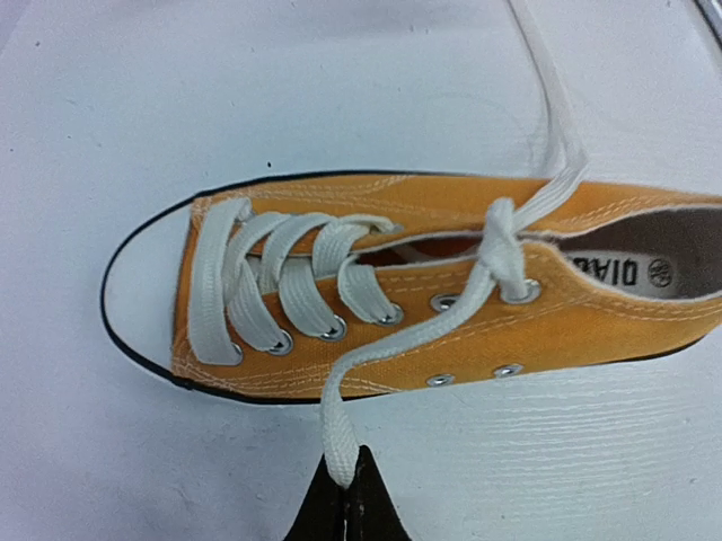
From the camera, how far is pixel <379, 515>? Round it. That's 0.06 m.
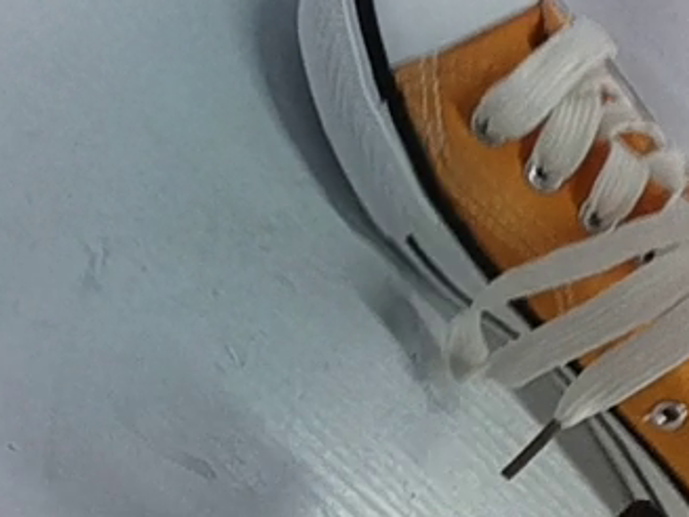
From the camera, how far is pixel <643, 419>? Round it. That's 0.17 m.
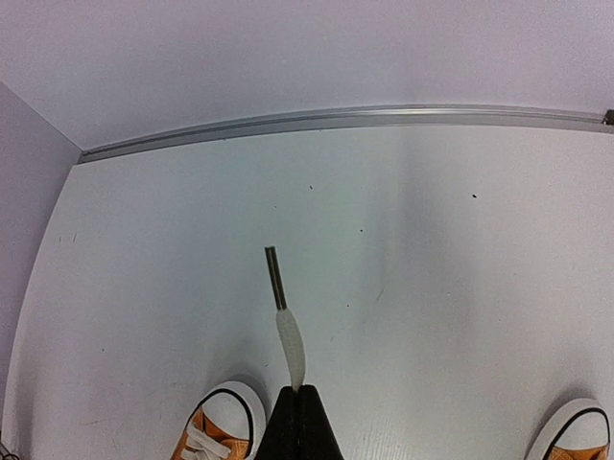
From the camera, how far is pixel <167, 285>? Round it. That's 0.44 m.
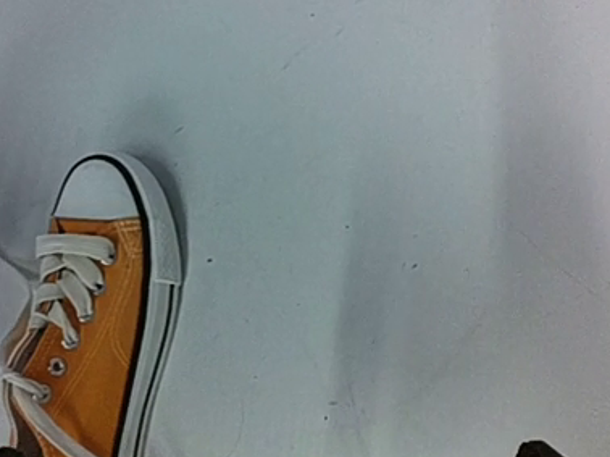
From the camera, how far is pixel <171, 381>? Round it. That's 0.30 m.
